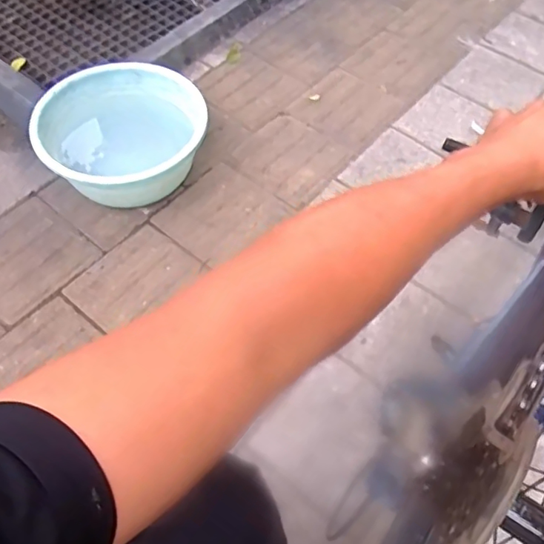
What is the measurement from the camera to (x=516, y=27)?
1.629 meters

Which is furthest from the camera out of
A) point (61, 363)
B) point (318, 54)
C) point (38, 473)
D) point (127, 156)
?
point (318, 54)

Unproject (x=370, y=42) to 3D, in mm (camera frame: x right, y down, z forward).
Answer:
(290, -671, 1568)

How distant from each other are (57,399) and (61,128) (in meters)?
1.105

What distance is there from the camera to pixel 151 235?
119.6 cm

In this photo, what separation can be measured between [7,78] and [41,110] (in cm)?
28.6

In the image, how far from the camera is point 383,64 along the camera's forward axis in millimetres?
1531

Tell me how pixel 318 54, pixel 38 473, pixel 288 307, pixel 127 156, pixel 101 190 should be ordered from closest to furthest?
pixel 38 473, pixel 288 307, pixel 101 190, pixel 127 156, pixel 318 54

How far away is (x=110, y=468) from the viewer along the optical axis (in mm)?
223

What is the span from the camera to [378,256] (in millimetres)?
325

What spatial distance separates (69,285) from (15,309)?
4.30 inches

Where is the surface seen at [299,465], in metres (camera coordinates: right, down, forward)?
(0.046, 0.327, 0.903)

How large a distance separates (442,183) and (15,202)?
1083 millimetres

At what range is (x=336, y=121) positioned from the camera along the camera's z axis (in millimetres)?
1391

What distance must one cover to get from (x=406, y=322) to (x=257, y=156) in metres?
0.550

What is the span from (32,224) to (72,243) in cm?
10.1

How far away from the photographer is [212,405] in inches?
10.12

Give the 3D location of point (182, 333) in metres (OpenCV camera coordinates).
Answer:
(-0.045, 0.031, 0.272)

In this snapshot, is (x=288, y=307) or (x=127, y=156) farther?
(x=127, y=156)

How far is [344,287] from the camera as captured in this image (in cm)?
31.1

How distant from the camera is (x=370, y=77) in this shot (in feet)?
4.863

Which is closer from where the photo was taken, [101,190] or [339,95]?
[101,190]
